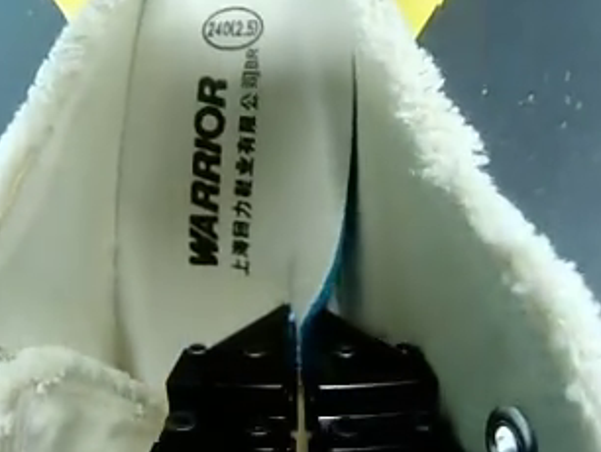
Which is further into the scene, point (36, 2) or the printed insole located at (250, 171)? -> Point (36, 2).
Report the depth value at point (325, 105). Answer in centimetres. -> 9.5cm.
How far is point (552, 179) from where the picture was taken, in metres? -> 0.115m.
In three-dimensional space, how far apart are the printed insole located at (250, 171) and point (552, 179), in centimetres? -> 9.4cm.
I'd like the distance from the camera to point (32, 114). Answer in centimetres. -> 6.8cm.
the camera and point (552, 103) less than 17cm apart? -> Yes.
